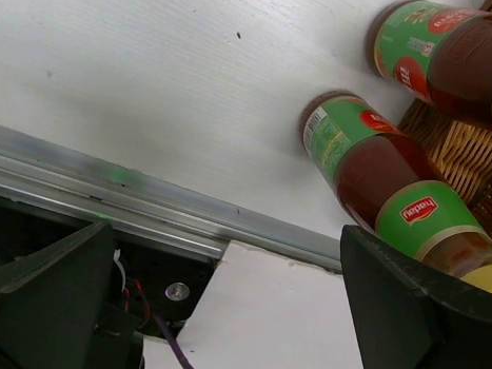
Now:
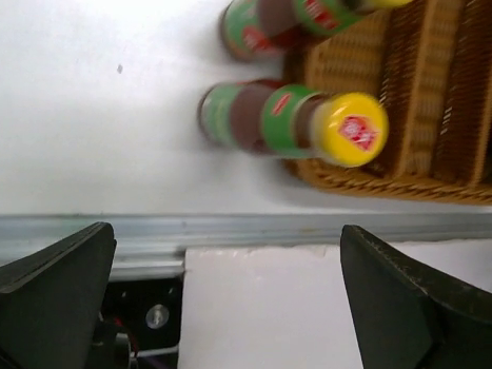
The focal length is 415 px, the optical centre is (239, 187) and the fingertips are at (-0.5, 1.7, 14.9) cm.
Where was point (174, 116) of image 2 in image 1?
[275, 106]
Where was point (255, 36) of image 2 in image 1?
[413, 74]
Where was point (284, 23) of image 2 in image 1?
[463, 91]
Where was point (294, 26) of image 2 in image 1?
[472, 101]
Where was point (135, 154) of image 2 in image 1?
[218, 132]
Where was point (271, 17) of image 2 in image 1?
[451, 75]
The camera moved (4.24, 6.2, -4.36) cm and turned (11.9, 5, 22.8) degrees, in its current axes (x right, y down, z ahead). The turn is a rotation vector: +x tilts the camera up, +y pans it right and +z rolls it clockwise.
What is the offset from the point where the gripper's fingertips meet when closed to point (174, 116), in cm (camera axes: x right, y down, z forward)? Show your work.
In image 1: (275, 106)
Lens distortion: small
Without the rotation = (275, 106) rotated by (-11.9, -5, -22.8) degrees = (222, 191)
Disparity in y = 191 - 116 = 75 px
Pixels from centre = 191 - 187 = 4 px
Depth = (focal length · move down - pixels from centre · move ahead) / disparity = (415 · 6.2 - 4 · (-4.36)) / 75 = (2573 - (-17.44)) / 75 = 2590.44 / 75 = 34.5 cm
Right of the camera = (x - centre x) · depth / focal length = (174 - 239) · 34.5 / 415 = -5.4 cm
Down from the camera = (y - centre y) · depth / focal length = (116 - 187) · 34.5 / 415 = -5.9 cm
From the fingertips = (right, down, depth) - fingertips = (-5.4, -5.9, 34.5) - (-0.5, 1.7, 14.9) = (-4.9, -7.6, 19.6) cm
Would closing now pinch that exact spot? no
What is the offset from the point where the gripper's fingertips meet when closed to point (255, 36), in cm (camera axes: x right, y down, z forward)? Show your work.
In image 1: (413, 74)
Lens distortion: small
Without the rotation = (413, 74) rotated by (-11.9, -5, -22.8) degrees = (329, 116)
Disparity in y = 116 - 36 = 80 px
Pixels from centre = 116 - 187 = -71 px
Depth = (focal length · move down - pixels from centre · move ahead) / disparity = (415 · 6.2 - (-71) · (-4.36)) / 80 = (2573 - 309.56) / 80 = 2263.44 / 80 = 28.3 cm
Right of the camera = (x - centre x) · depth / focal length = (255 - 239) · 28.3 / 415 = 1.1 cm
Down from the camera = (y - centre y) · depth / focal length = (36 - 187) · 28.3 / 415 = -10.3 cm
From the fingertips = (right, down, depth) - fingertips = (1.1, -10.3, 28.3) - (-0.5, 1.7, 14.9) = (1.6, -12.0, 13.4) cm
Would closing now pinch that exact spot? no
